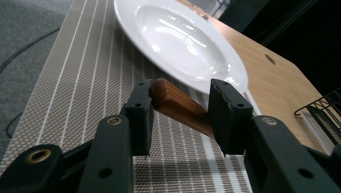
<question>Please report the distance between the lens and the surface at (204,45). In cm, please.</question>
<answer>Its depth is about 30.1 centimetres.</answer>
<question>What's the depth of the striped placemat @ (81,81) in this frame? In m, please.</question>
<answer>Maybe 0.152 metres.</answer>
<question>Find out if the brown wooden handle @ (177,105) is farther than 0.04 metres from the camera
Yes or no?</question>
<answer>Yes</answer>
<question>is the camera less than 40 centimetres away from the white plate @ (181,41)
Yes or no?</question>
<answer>Yes</answer>
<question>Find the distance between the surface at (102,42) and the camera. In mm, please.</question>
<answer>It's roughly 195 millimetres from the lens.</answer>
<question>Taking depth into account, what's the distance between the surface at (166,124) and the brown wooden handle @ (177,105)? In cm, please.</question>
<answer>My estimate is 7.9 centimetres.</answer>
